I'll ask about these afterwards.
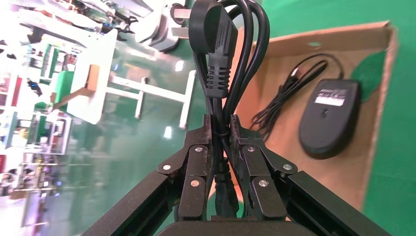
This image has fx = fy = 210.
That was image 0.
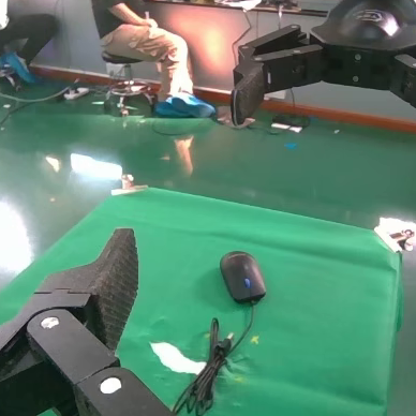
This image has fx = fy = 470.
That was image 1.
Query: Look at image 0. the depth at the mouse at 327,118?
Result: 10.3 inches
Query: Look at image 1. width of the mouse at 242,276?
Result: 2.2 inches
